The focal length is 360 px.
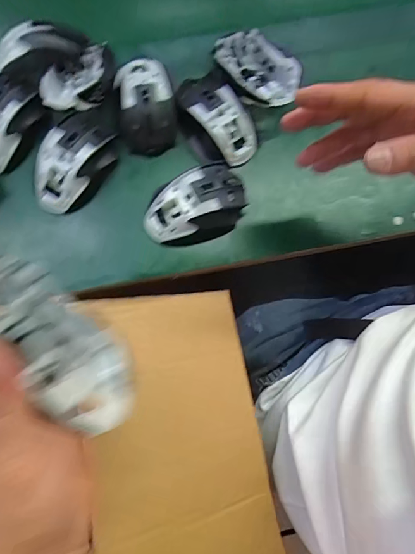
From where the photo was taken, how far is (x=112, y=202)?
0.425m

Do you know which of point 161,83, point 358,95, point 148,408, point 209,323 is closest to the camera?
point 358,95

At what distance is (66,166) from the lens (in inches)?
15.78

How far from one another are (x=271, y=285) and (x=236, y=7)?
0.517m

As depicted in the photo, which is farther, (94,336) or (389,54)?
(389,54)

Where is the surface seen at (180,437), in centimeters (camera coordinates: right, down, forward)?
(-2.6, 15.2, 32.7)

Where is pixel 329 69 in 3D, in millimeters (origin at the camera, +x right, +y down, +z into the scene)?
(146, -248, 471)

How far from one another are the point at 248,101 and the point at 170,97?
3.42 inches

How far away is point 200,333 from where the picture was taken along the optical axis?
37.2 cm

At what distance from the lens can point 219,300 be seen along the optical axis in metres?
0.396

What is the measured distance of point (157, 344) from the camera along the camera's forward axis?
1.131ft

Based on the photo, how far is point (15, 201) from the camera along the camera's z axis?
40.5 cm

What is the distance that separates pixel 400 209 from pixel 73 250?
1.260ft

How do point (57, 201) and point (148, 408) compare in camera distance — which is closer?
point (148, 408)

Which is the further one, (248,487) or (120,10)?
(120,10)

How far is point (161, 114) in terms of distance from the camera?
424 millimetres

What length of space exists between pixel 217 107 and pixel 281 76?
86mm

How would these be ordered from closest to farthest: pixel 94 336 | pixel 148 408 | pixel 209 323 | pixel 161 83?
pixel 94 336
pixel 148 408
pixel 209 323
pixel 161 83

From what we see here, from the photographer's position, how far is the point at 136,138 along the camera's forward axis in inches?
17.01

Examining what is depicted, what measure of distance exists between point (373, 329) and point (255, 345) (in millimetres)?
154

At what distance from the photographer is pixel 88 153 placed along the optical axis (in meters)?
0.406

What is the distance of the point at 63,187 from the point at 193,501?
350 millimetres

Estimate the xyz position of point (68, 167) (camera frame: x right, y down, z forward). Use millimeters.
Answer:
(-153, -119, 401)
